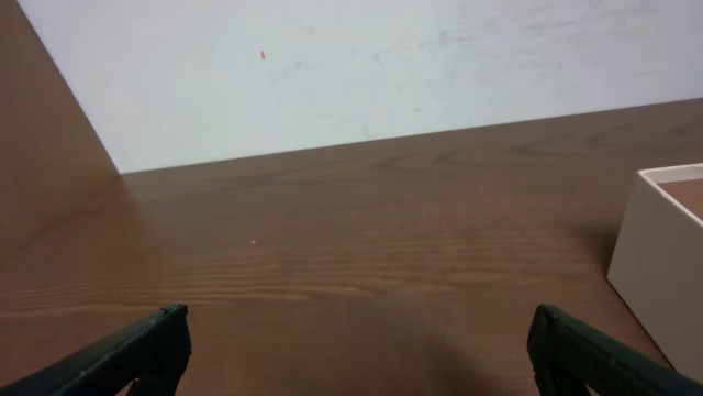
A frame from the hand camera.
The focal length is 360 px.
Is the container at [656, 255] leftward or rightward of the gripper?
Right

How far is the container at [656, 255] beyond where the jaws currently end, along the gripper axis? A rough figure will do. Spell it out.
One hundred eighteen millimetres

